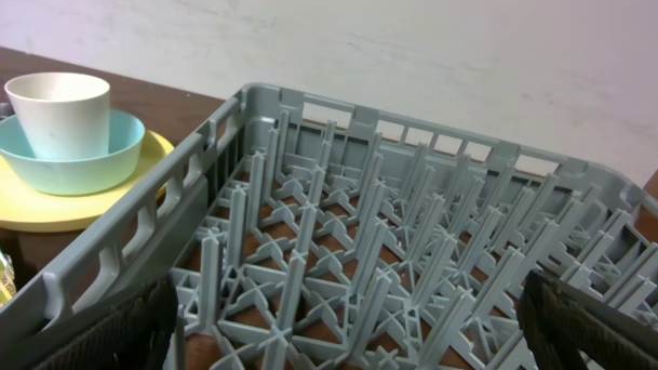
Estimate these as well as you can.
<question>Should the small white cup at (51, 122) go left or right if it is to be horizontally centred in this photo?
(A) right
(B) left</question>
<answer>A</answer>
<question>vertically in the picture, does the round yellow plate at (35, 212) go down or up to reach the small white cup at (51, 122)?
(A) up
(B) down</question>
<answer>A</answer>
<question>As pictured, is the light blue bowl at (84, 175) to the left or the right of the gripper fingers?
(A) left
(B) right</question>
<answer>A</answer>
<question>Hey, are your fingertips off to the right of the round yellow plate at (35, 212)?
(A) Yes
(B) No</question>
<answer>A</answer>
